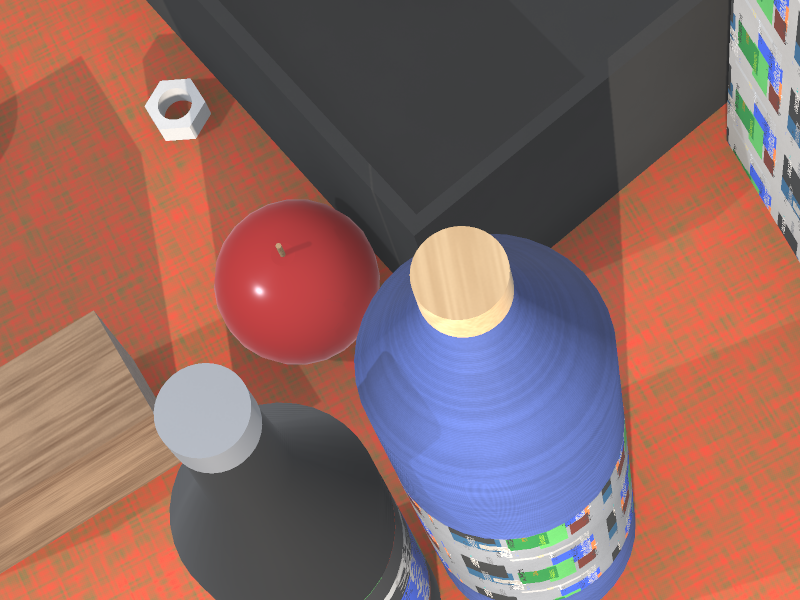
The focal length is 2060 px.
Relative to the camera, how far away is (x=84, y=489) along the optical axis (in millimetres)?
899

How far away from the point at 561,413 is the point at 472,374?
3.9 cm

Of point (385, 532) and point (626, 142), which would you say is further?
point (626, 142)

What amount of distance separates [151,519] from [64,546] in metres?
0.041

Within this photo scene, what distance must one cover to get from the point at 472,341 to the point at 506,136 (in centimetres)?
35.2

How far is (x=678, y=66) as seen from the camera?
88.3 centimetres

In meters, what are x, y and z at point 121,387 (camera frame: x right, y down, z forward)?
(-0.119, 0.037, 0.877)

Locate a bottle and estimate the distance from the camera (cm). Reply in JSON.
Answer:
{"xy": [280, 499], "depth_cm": 67.4}

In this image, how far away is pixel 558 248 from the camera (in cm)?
94.5

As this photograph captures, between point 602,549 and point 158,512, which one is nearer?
point 602,549

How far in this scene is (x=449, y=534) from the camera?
0.760m

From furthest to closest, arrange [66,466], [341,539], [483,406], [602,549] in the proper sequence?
[66,466] → [602,549] → [341,539] → [483,406]

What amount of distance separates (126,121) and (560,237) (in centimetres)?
22.1

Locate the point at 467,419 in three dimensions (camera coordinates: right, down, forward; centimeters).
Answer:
(2.1, 3.8, 65.2)

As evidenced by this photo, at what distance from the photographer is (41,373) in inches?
34.81

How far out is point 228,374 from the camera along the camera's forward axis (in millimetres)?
622

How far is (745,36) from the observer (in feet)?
2.726

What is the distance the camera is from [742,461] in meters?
0.899
